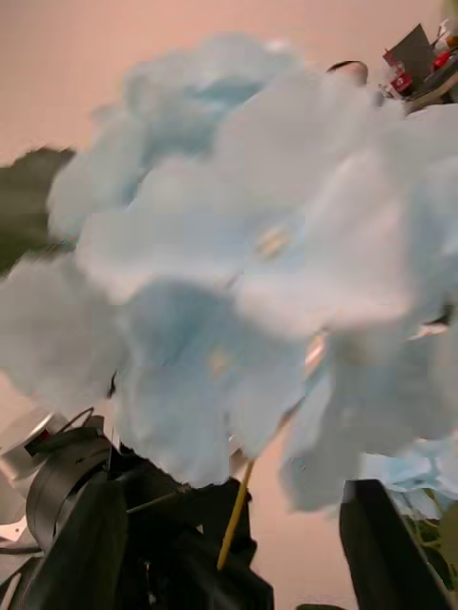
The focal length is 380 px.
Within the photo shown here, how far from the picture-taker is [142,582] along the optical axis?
18.9cm

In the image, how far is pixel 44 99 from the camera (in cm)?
198.6

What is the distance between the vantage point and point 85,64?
1967 millimetres

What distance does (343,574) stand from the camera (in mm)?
348

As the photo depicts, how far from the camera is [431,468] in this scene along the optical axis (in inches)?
9.54

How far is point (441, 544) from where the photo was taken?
24.5cm

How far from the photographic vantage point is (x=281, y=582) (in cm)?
38.3

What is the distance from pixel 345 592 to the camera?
33.7cm
